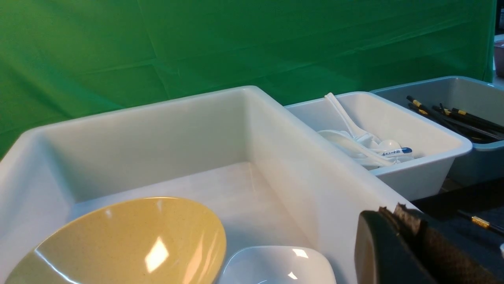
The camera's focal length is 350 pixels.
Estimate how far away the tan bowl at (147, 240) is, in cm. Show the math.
Real size ≈ 21.2 cm
Edges: (44, 240), (225, 240)
Apparent size = 225 - 44 = 181 px
Depth = focal length * real size / apparent size = 350 * 21.2 / 181 = 41.0 cm
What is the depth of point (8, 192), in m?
0.43
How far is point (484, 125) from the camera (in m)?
0.65
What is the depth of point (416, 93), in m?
0.76
